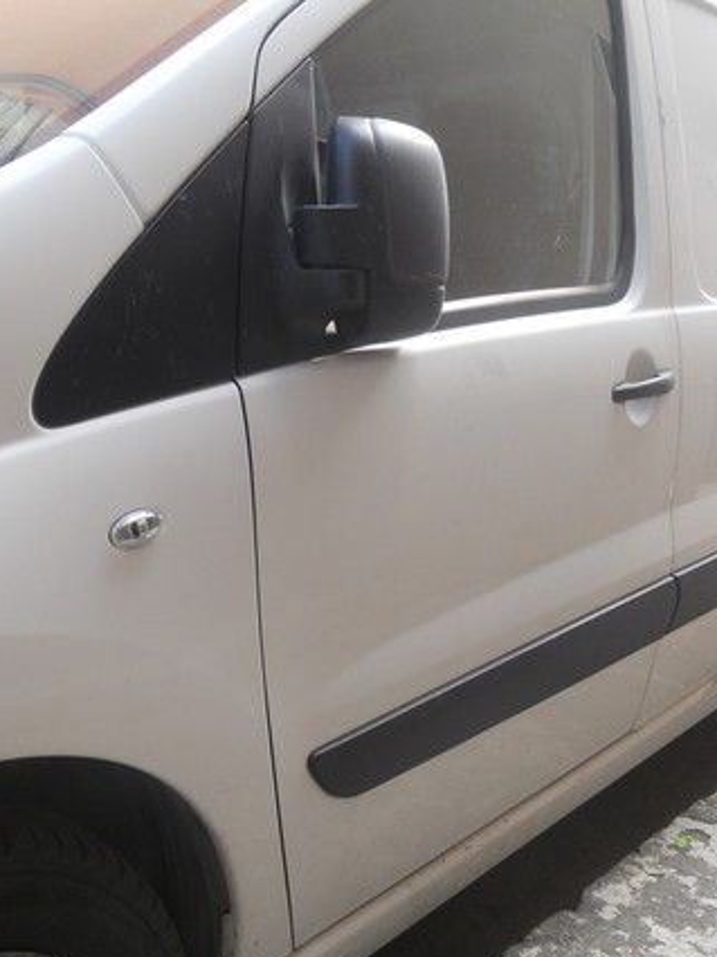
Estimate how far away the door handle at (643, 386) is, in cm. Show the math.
Opposite edges: (611, 398), (675, 379)
True span ≈ 11.4 cm
Span in the image = sqrt((675 - 611)^2 + (398 - 379)^2) = 67 px
Focal length ≈ 1050 px
Distance from the camera = focal length * true span / span in the image = 1050 * 11.4 / 67 = 178.7 cm
